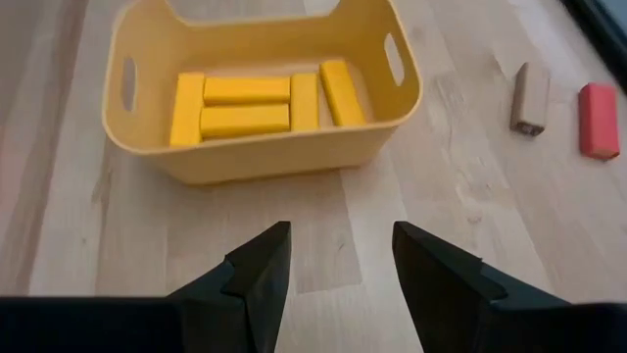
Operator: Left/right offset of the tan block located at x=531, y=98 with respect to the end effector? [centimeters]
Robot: 18.7 centimetres to the right.
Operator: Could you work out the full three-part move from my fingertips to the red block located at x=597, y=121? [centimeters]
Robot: 23.9 centimetres to the right, 0.5 centimetres up and 18.3 centimetres forward.
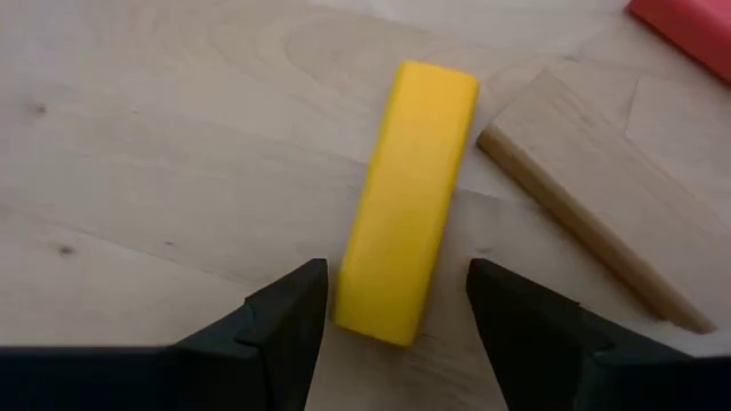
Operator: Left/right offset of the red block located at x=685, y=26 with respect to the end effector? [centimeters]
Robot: 7.6 centimetres to the right.
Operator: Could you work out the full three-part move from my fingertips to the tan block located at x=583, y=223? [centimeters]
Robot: 4.4 centimetres to the right, 1.9 centimetres up and 1.0 centimetres back.
